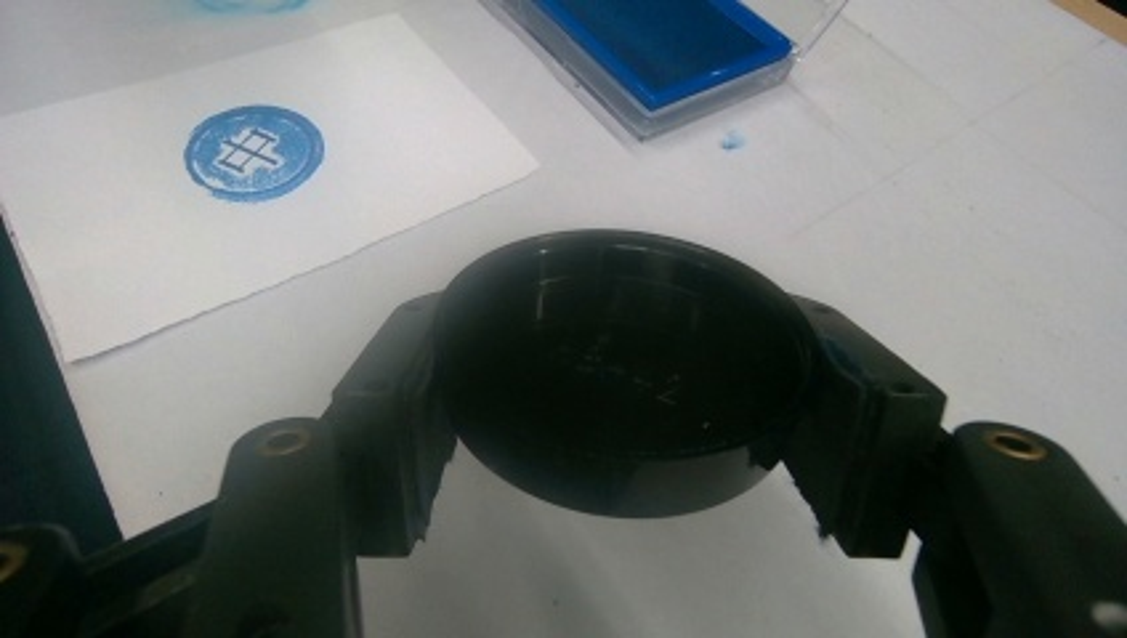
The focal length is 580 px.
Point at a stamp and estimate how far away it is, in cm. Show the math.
Location: (256, 144)
Edges: (184, 154), (322, 154)
Size in the image = 322 - 184 = 138 px
Actual size ~ 4.3 cm
Distance = focal length * actual size / size in the image = 580 * 4.3 / 138 = 18.1 cm
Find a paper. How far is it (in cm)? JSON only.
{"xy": [198, 182], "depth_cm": 18.2}
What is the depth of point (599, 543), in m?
0.142
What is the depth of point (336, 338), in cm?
16.1
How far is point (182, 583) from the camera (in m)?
0.060
